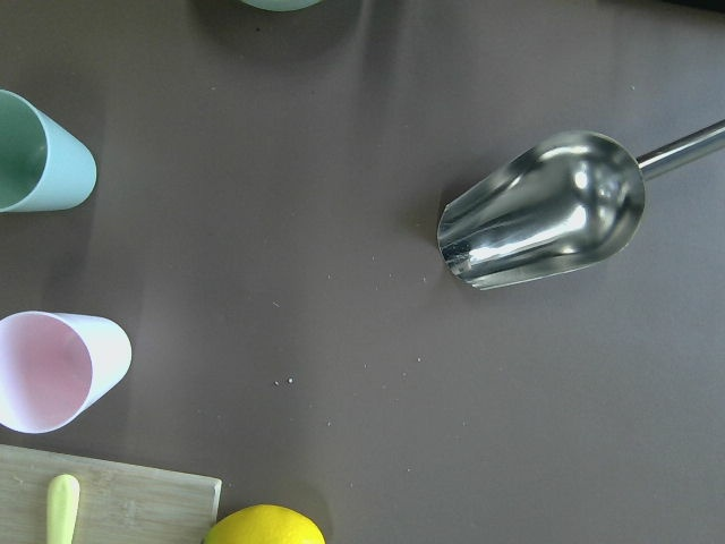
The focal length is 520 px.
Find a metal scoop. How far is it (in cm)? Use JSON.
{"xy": [544, 228], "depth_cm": 38.8}
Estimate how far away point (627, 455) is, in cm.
41.8
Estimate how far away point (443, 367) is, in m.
0.415
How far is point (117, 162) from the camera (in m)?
0.410
